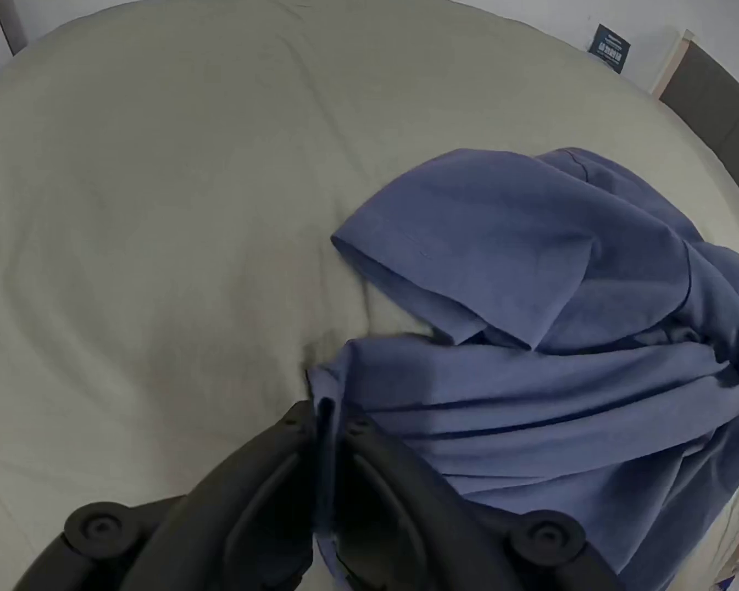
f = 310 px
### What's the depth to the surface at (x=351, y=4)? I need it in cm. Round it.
34

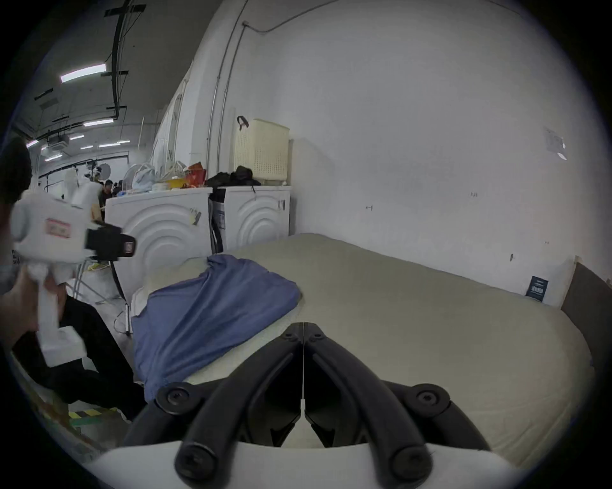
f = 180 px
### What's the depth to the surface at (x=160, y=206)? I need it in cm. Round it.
66

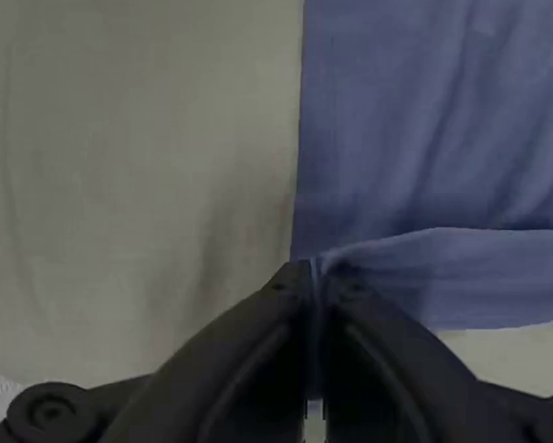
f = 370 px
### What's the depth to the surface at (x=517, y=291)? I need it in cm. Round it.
15

